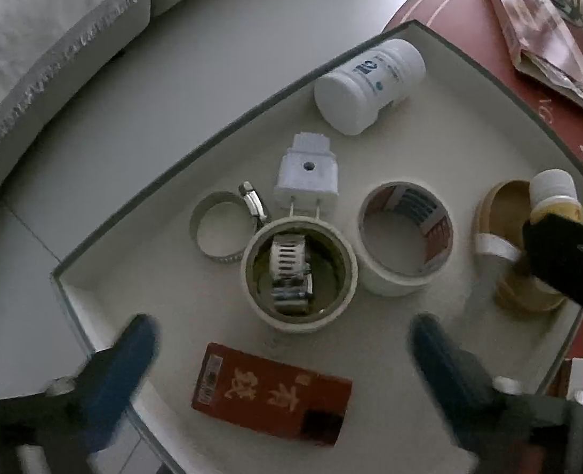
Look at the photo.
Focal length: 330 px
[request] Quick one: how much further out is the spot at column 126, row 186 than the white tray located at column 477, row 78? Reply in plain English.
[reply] Roughly 48.1 cm.
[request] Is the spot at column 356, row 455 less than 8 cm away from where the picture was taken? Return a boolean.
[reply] false
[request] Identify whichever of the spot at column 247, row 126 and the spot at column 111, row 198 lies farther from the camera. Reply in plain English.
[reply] The spot at column 111, row 198 is the more distant one.
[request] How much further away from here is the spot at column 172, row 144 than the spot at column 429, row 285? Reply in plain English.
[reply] 54.5 cm.
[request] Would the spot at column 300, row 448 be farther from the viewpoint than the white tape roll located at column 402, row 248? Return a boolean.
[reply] false
